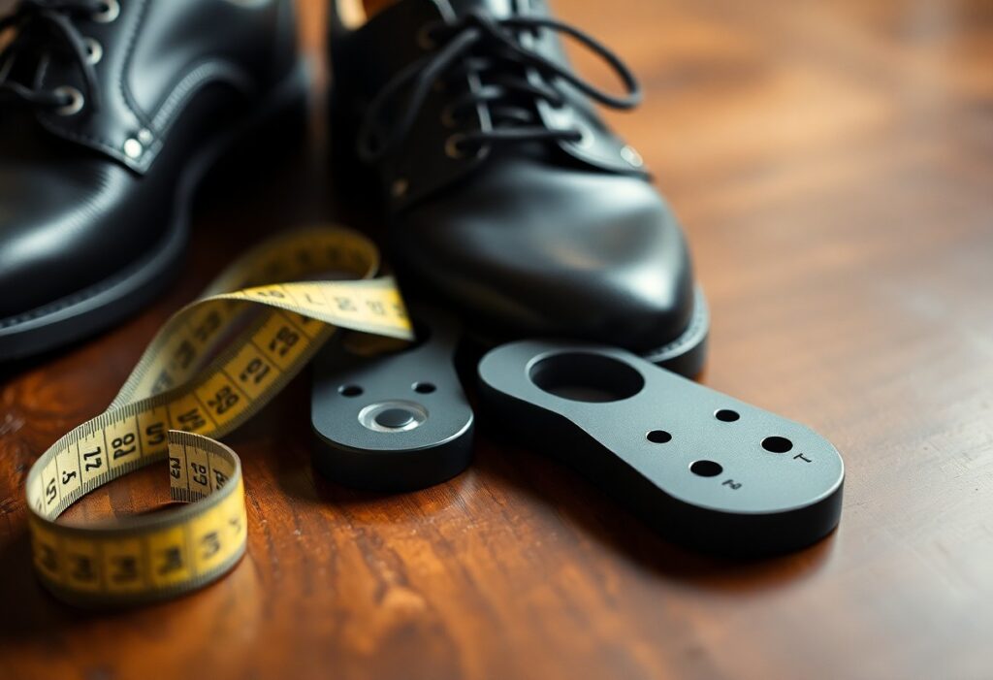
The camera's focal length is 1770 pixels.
What's the distance to the large circular hole at pixel [587, 377] from the camera position? In cm, please. 57.3 centimeters
What's the distance to the black plastic shoe gauge at pixel [669, 444] from the camera position? In cm, please. 51.9 centimeters
What's the distance to the shoe toe cap at pixel [555, 256] from the camera position? In cm, please. 57.8 centimeters
What's the distance to the black shoelace at pixel [496, 83] from the camera position? In cm, please. 63.5 centimeters
What's the distance to the yellow measuring tape at pixel [197, 410] from the camera position? In cm, please. 56.1 centimeters
What's the distance to the spot at [365, 198] from the camera position? In cm, please. 73.6 centimeters
